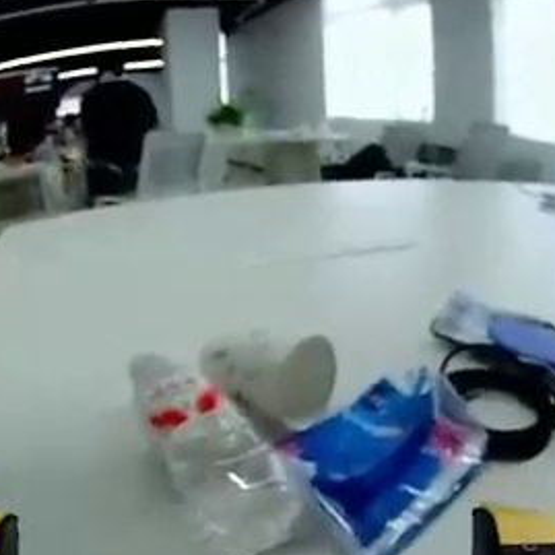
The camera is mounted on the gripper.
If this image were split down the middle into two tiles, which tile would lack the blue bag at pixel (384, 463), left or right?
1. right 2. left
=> 2. left
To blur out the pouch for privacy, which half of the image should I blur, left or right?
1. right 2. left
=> 1. right
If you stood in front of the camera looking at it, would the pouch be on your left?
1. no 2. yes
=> 2. yes
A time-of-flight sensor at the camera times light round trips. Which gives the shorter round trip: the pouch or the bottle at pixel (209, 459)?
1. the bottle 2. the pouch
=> 1. the bottle
